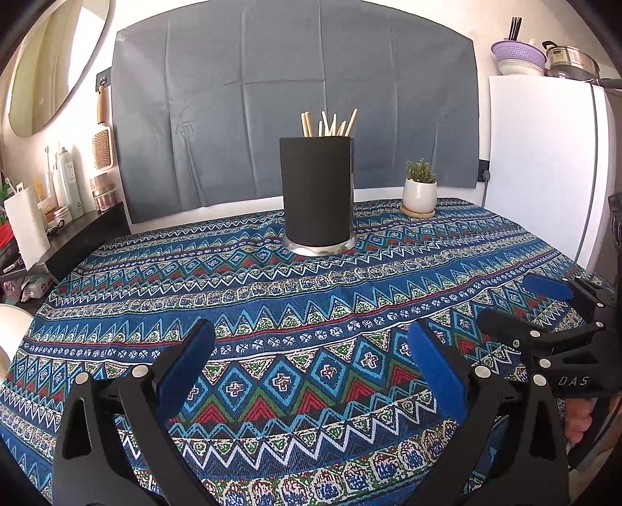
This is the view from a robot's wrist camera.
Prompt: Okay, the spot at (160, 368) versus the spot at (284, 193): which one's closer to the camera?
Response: The spot at (160, 368)

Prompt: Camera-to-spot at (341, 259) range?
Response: Approximately 32.7 cm

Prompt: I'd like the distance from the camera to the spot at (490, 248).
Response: Approximately 33.5 cm

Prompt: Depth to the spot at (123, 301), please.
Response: Approximately 24.3 cm

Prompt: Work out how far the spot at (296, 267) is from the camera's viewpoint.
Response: Approximately 31.1 cm

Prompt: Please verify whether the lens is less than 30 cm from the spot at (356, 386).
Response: Yes

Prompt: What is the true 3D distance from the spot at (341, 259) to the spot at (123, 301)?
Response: Approximately 30.8 cm

